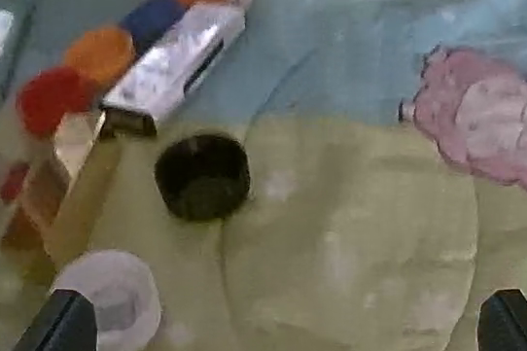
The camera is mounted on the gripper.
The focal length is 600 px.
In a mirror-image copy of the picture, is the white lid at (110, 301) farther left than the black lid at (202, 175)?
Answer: no
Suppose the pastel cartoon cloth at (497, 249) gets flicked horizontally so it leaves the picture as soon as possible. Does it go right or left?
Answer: right
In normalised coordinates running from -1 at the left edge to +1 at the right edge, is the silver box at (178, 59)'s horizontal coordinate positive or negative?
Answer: negative
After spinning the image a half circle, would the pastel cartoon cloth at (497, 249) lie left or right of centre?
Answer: left
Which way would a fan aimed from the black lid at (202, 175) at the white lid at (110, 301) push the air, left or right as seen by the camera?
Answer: left
